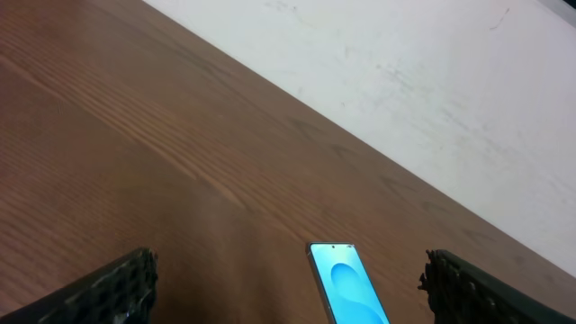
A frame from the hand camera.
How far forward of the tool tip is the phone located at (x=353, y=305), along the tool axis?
12.7 centimeters
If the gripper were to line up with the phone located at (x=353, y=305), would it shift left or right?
right
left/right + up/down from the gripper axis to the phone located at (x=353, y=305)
right by 6.3 centimeters, then down by 18.3 centimeters
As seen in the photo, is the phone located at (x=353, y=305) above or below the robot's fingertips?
below
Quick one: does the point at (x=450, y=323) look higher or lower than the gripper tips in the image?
lower
